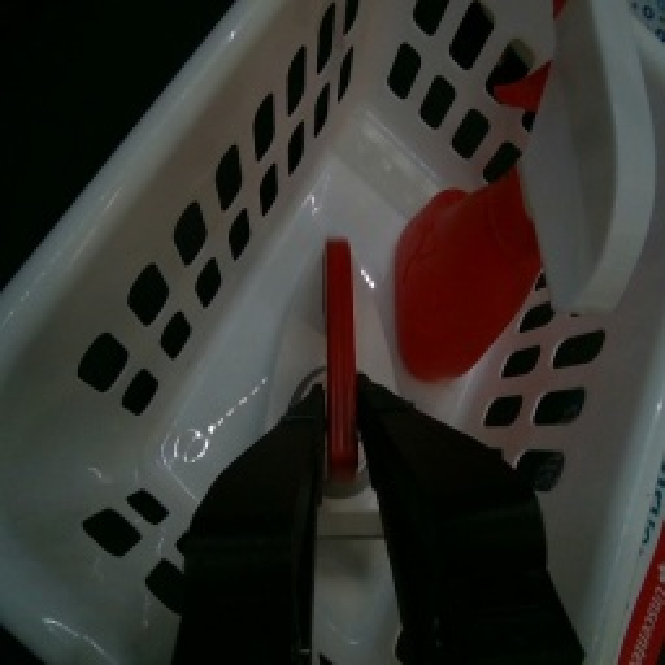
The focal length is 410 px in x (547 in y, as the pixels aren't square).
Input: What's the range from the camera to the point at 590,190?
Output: 13.3 cm
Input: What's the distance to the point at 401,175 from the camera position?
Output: 26.4 cm
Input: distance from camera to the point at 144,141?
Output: 12.7 cm
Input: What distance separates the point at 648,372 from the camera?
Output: 15.3 cm
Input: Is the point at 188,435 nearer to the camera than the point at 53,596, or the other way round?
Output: the point at 53,596
